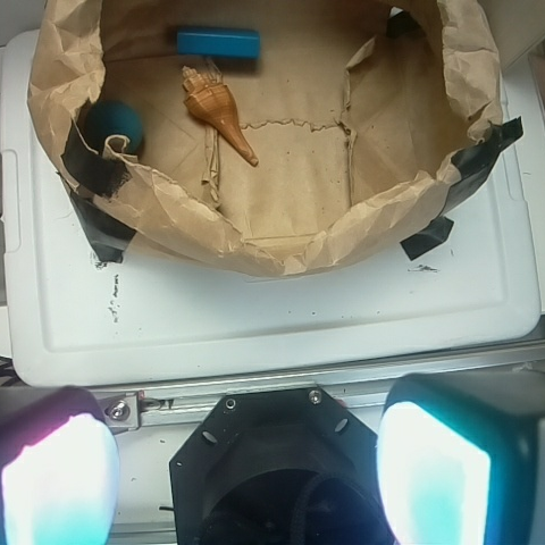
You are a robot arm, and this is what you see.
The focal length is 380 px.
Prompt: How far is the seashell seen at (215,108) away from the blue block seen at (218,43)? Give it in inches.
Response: 2.0 inches.

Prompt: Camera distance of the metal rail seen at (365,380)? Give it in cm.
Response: 27.9 centimetres.

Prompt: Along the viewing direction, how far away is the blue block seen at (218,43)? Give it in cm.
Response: 26.9 centimetres.

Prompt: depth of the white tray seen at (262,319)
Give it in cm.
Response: 28.3 centimetres.

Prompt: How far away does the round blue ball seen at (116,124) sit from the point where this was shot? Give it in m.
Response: 0.272 metres.

